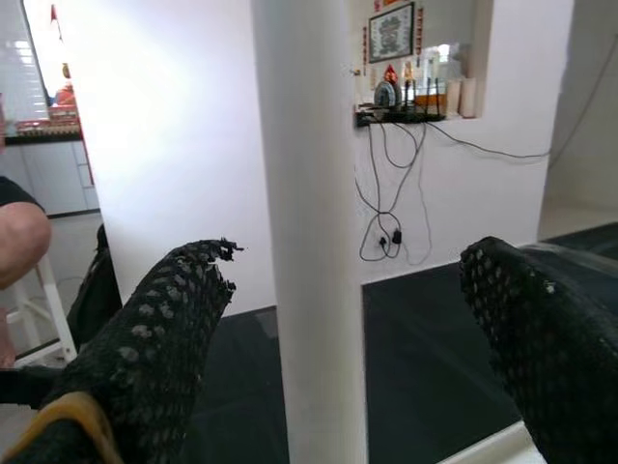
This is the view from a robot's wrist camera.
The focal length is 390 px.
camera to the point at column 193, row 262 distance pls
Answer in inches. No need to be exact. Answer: 3 in.
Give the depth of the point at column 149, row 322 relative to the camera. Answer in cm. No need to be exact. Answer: 6 cm.
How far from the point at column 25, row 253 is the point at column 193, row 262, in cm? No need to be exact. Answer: 96 cm.
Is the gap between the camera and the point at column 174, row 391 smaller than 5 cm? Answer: No.
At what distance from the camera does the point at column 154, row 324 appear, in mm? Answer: 63 mm.
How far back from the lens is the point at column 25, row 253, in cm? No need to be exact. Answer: 84 cm.
